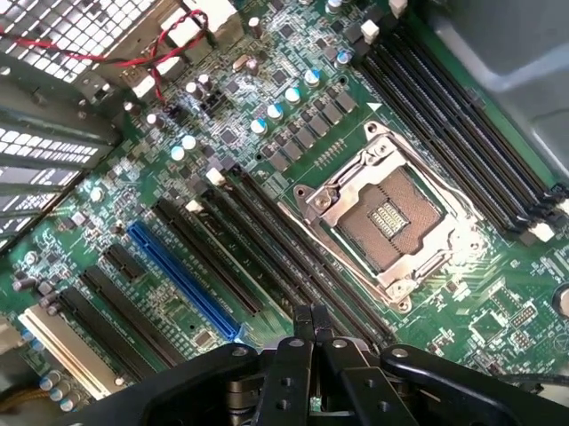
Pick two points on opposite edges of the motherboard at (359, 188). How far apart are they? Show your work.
Actual size ≈ 30.3 cm
Opposite edges: (50, 213), (552, 173)
Size in the image = √((552 − 50)² + (213 − 173)²) = 504 px
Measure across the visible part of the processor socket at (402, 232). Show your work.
Actual size ≈ 8.2 cm
Opposite edges: (342, 168), (436, 269)
Size in the image = √((436 − 342)² + (269 − 168)²) = 138 px
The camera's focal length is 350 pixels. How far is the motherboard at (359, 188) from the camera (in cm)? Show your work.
Distance from the camera = focal length × actual size ÷ size in the image = 350 × 30.3 ÷ 504 = 21.0 cm
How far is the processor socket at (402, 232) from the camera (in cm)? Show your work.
Distance from the camera = focal length × actual size ÷ size in the image = 350 × 8.2 ÷ 138 = 20.8 cm
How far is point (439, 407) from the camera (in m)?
0.092
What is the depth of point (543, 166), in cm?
20.4
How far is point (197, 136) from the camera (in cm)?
20.8
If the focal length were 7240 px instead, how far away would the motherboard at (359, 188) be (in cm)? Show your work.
Distance from the camera = focal length × actual size ÷ size in the image = 7240 × 30.3 ÷ 504 = 435.3 cm
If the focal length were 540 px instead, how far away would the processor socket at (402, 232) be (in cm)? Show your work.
Distance from the camera = focal length × actual size ÷ size in the image = 540 × 8.2 ÷ 138 = 32.1 cm
